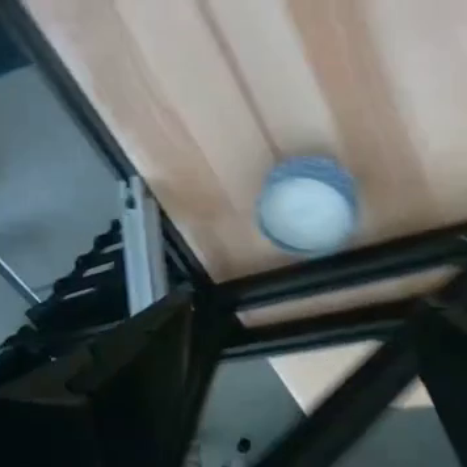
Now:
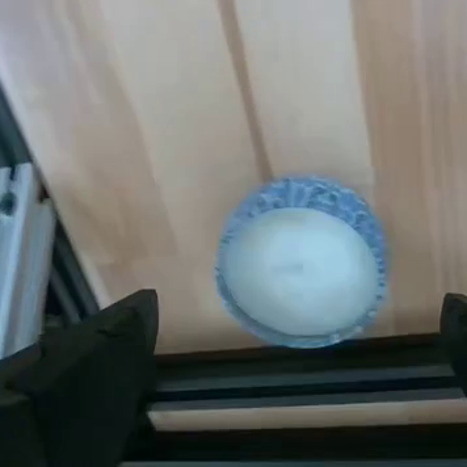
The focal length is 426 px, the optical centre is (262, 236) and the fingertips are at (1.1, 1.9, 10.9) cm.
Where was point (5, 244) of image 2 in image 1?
[135, 228]
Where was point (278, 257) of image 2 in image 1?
[291, 207]
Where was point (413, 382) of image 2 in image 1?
[396, 266]
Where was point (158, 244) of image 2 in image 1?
[223, 211]
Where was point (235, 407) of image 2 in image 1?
[288, 301]
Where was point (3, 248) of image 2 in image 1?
[134, 230]
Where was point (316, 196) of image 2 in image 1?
[304, 169]
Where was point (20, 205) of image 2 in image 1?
[138, 202]
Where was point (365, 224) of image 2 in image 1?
[336, 180]
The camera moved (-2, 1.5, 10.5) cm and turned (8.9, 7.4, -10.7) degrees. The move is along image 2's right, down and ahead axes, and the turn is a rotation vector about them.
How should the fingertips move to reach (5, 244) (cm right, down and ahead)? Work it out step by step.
In image 1: (135, 228)
Lens distortion: small
Corrected for the turn = (135, 228) rotated by (-8.9, -7.4, 10.7) degrees = (69, 265)
Shift in x = 69 - 5 = 64 px
Pixels from centre = 69 - 262 = -193 px
Depth = (focal length * move right - pixels from centre * move ahead) / shift = (426 * (-2) - (-193) * 10.5) / 64 = (-852 - (-2026.5)) / 64 = 1174.5 / 64 = 18.4 cm
Right of the camera = (x - centre x) * depth / focal length = (5 - 262) * 18.4 / 426 = -11.1 cm
Down from the camera = (y - centre y) * depth / focal length = (244 - 236) * 18.4 / 426 = 0.3 cm
From the fingertips = (right, down, depth) - fingertips = (-11.1, 0.3, 18.4) - (1.1, 1.9, 10.9) = (-12.2, -1.6, 7.5) cm
Would the fingertips close on that exact spot? no
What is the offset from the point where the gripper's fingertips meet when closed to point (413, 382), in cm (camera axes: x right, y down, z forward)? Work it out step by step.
In image 1: (396, 266)
Lens distortion: small
Corrected for the turn = (396, 266) rotated by (-8.9, -7.4, 10.7) degrees = (327, 351)
Shift in x = 327 - 413 = -86 px
Pixels from centre = 327 - 262 = 65 px
Depth = (focal length * move right - pixels from centre * move ahead) / shift = (426 * (-2) - 65 * 10.5) / (-86) = (-852 - 682.5) / (-86) = -1534.5 / (-86) = 17.8 cm
Right of the camera = (x - centre x) * depth / focal length = (413 - 262) * 17.8 / 426 = 6.3 cm
Down from the camera = (y - centre y) * depth / focal length = (382 - 236) * 17.8 / 426 = 6.1 cm
From the fingertips = (right, down, depth) - fingertips = (6.3, 6.1, 17.8) - (1.1, 1.9, 10.9) = (5.2, 4.2, 6.9) cm
Would the fingertips close on that exact spot? no
